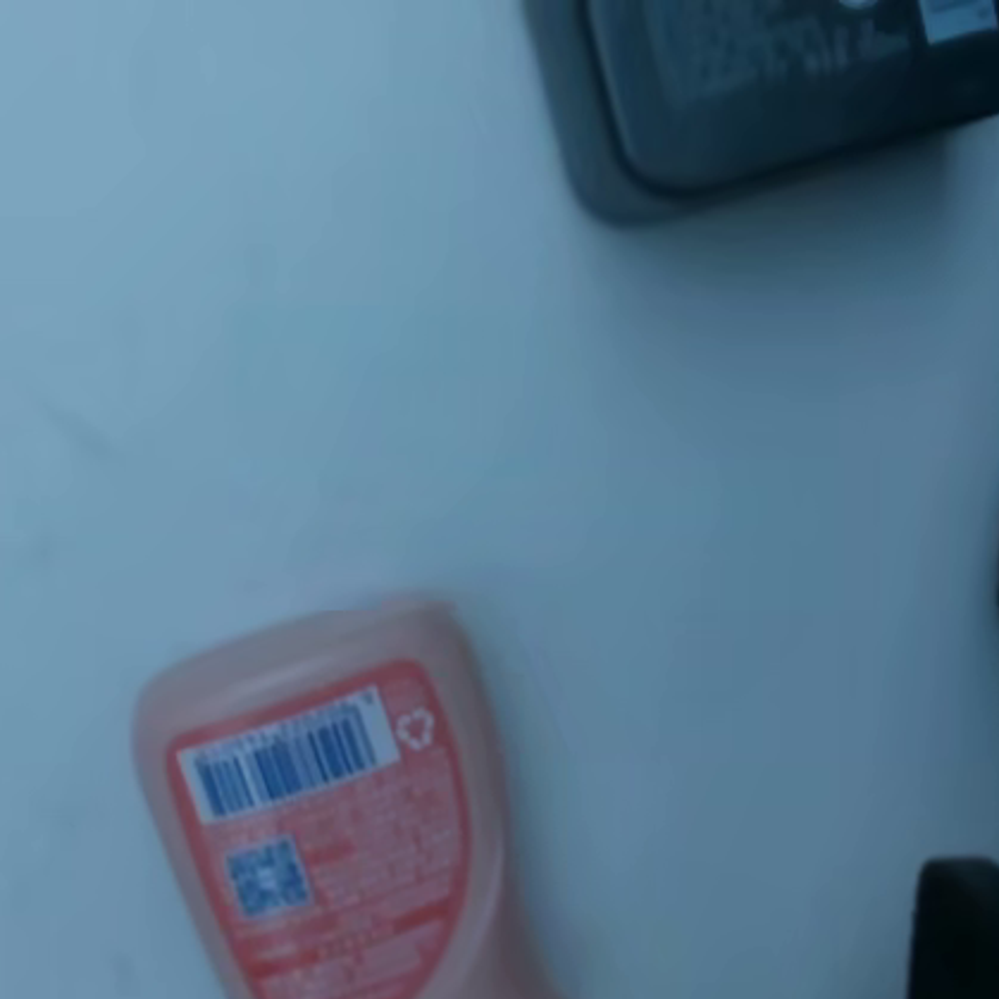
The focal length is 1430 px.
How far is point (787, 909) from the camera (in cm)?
25.5
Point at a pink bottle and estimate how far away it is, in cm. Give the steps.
Position in the image: (334, 859)
Opposite edges: (207, 949), (512, 853)
Span in pixels = √((512 − 207)² + (949 − 853)²) = 320 px
True span ≈ 4.9 cm
Distance = focal length × true span ÷ span in pixels = 1430 × 4.9 ÷ 320 = 21.9 cm
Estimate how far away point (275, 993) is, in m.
0.21
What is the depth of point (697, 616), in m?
0.24
